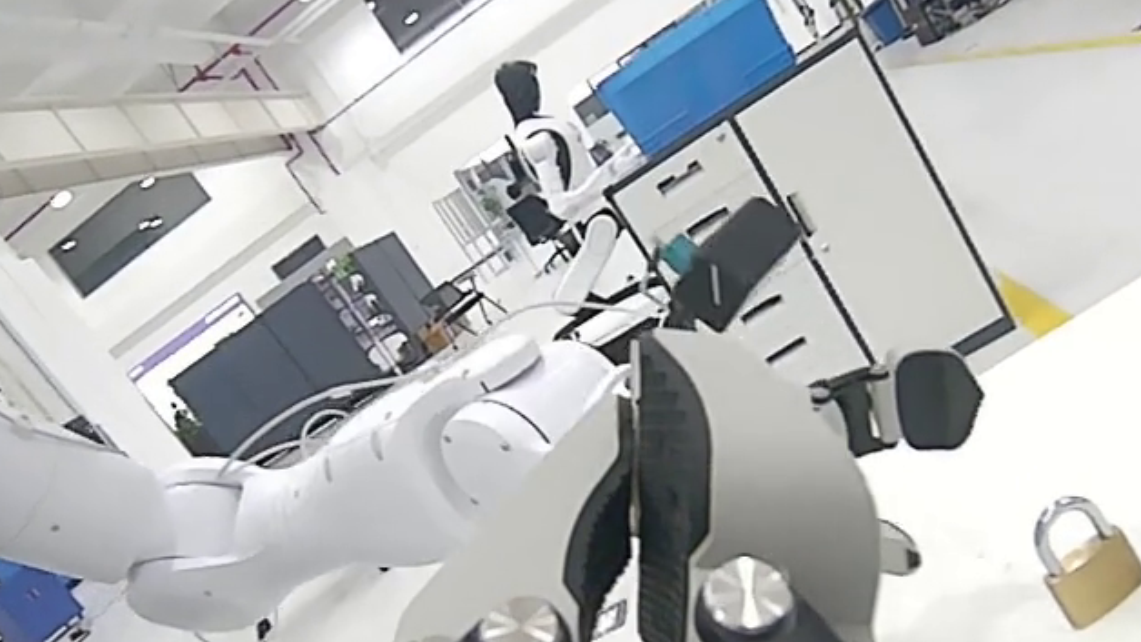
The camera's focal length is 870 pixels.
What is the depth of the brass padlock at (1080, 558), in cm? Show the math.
Physical size ≈ 4.3 cm
Endpoints: (1047, 581), (1121, 531)
Size in the image = sqrt((1121 - 1047)^2 + (581 - 531)^2) = 89 px
Depth = focal length * physical size / size in the image = 870 * 4.3 / 89 = 42.0 cm
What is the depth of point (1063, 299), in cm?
232.8
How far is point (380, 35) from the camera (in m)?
6.04
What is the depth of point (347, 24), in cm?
602.7
